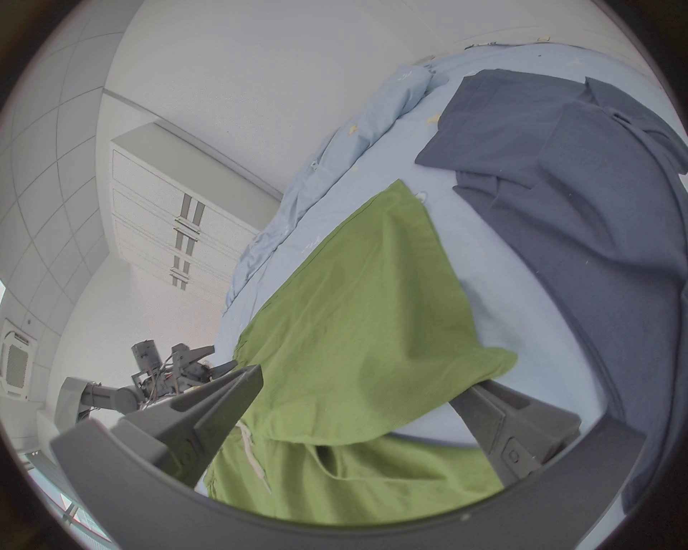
Query: Next: point column 392, row 112 or point column 296, row 144, which is closer to the camera?
Result: point column 392, row 112
Query: Could you estimate how far point column 472, row 170 is from the camera?
Result: 14 cm
Query: Point column 395, row 165 or point column 318, row 321, farther from camera?
Result: point column 395, row 165
Query: Depth estimate for point column 303, row 307, please.
Result: 27 cm
Query: How far apart, point to point, are point column 472, row 170 and point column 318, row 321?
Result: 23 cm
Query: Estimate the distance from the camera to point column 379, row 272.
Result: 18 cm
Query: how far between point column 392, row 112 and point column 303, row 307
Result: 50 cm
